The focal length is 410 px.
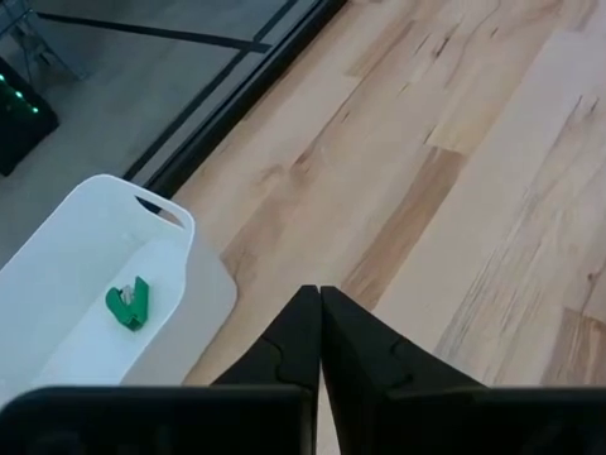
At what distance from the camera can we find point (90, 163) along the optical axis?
209.2cm

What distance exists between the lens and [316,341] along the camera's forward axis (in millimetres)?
73

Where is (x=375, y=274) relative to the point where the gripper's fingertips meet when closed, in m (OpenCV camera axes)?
(0.044, 0.012, 0.169)

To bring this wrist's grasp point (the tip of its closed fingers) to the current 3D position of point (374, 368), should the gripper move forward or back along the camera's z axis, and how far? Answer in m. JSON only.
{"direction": "back", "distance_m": 0.045}

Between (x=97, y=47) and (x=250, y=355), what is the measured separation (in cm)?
344.7

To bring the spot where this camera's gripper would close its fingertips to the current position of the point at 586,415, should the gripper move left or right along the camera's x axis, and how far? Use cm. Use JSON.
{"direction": "right", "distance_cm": 2.0}

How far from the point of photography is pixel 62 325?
1.036ft

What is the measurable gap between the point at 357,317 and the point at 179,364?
0.703 feet

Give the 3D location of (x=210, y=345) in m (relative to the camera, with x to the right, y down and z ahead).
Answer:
(-0.066, 0.084, 0.287)

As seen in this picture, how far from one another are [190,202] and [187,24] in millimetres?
2660

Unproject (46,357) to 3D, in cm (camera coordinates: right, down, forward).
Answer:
(-20.5, 10.3, 31.2)

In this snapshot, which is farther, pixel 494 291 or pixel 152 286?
pixel 152 286

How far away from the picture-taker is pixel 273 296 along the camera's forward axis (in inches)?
11.55

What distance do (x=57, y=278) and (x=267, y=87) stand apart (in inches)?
10.81

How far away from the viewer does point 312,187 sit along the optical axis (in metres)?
0.34

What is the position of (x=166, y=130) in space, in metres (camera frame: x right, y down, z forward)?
(-0.692, -0.486, 2.030)

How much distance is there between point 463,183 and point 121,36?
10.544ft

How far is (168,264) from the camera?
325 mm

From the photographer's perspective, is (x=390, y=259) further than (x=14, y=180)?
No

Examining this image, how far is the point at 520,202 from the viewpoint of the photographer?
0.28 metres

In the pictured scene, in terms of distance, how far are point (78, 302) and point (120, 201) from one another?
0.301 ft

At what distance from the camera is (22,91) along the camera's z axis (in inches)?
89.60

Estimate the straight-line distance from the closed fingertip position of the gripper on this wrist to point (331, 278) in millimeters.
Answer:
179

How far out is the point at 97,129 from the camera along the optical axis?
2255 millimetres

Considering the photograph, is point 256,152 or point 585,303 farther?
point 256,152

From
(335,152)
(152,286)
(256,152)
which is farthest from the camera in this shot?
(256,152)

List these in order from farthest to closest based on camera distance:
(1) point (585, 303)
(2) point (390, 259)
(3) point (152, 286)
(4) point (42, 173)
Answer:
(4) point (42, 173) > (3) point (152, 286) > (2) point (390, 259) > (1) point (585, 303)
